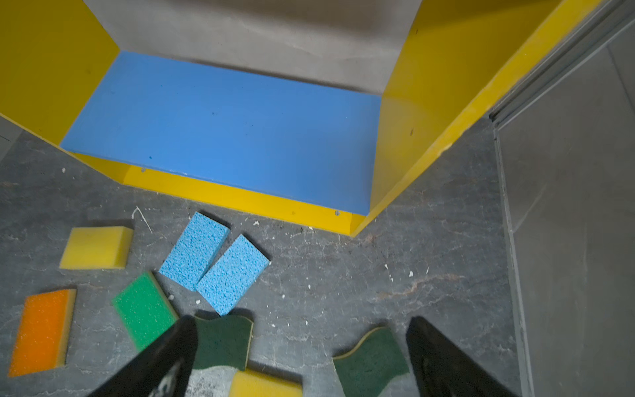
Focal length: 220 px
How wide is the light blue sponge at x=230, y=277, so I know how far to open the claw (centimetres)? Side to side, the width of the light blue sponge at x=230, y=277 is about 7.5 centimetres.
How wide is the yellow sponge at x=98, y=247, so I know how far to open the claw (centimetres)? Side to side, the width of the yellow sponge at x=98, y=247 is about 7.2 centimetres.
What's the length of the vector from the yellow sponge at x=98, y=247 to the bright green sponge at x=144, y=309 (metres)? Between the yellow sponge at x=98, y=247 and the bright green sponge at x=144, y=309, the distance is 0.143 metres.
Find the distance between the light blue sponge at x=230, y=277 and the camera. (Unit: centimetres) The light blue sponge at x=230, y=277 has a depth from the camera of 40.9 centimetres.
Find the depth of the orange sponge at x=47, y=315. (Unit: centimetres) The orange sponge at x=47, y=315 is at a depth of 38.3 centimetres.
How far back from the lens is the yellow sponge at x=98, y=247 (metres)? Looking through the camera, the yellow sponge at x=98, y=247 is about 0.411 metres away.
